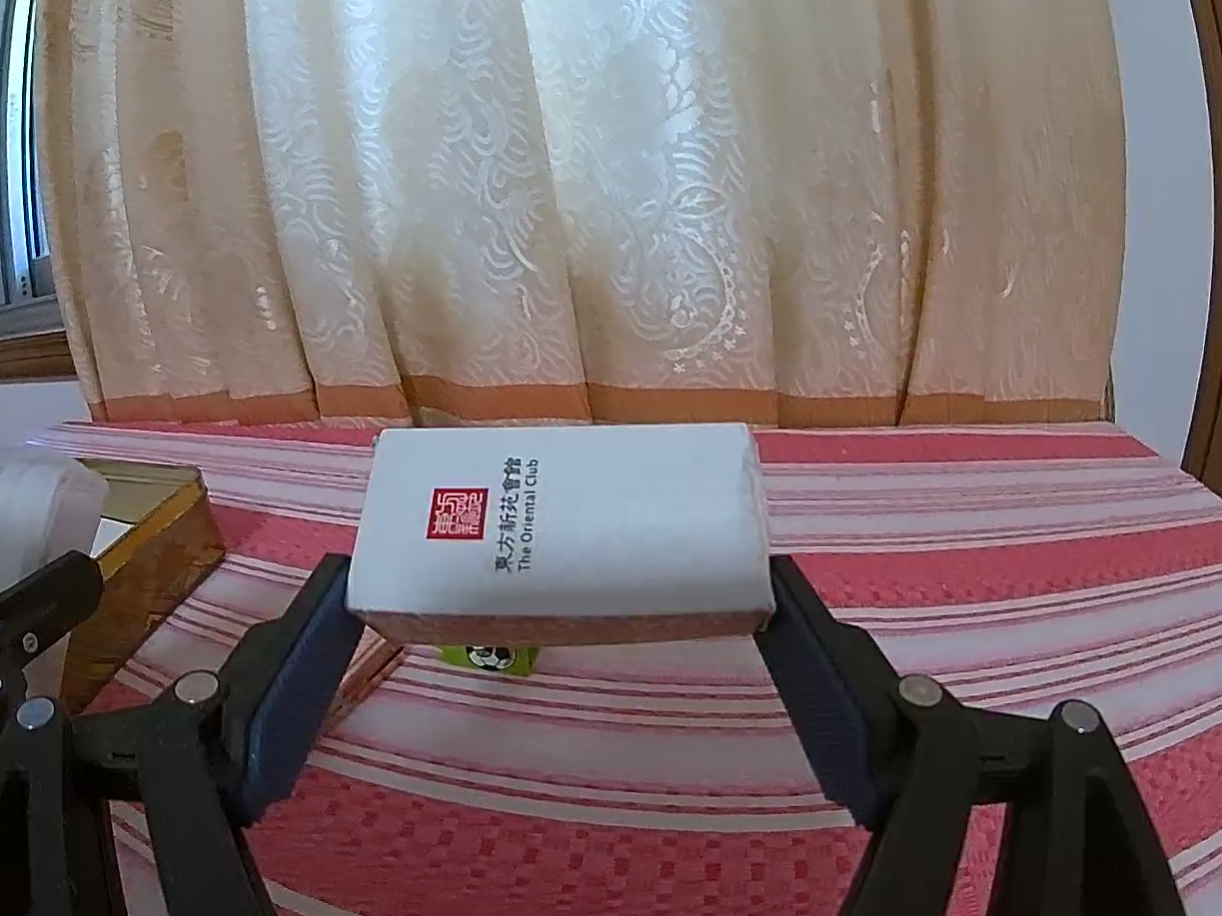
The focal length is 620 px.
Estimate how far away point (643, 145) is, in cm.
41.7
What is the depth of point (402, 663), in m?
0.244
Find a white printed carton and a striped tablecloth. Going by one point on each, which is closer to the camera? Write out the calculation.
White printed carton: pixel (564, 526), depth: about 10.8 cm
Striped tablecloth: pixel (998, 611), depth: about 23.1 cm
Compare the depths: 10.8 < 23.1
Answer: white printed carton
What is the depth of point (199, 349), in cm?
52.7
